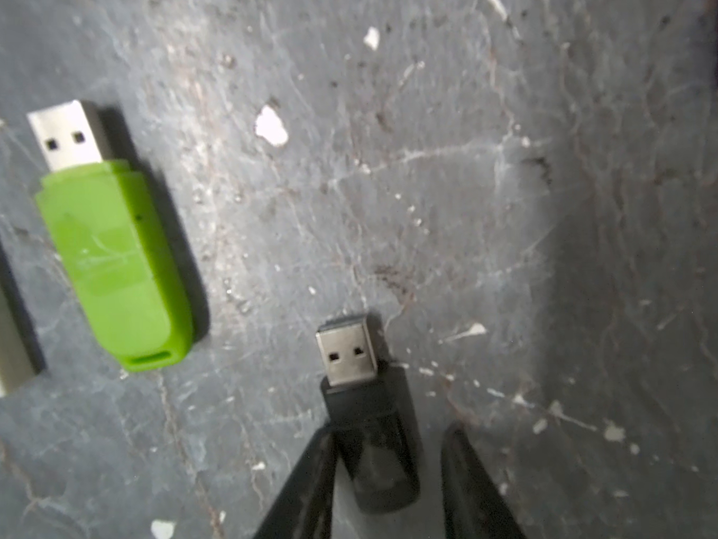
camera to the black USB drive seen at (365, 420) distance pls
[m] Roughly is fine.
It's about 0.09 m away.
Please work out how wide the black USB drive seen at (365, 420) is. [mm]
Maybe 18 mm.
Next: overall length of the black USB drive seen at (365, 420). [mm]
around 51 mm
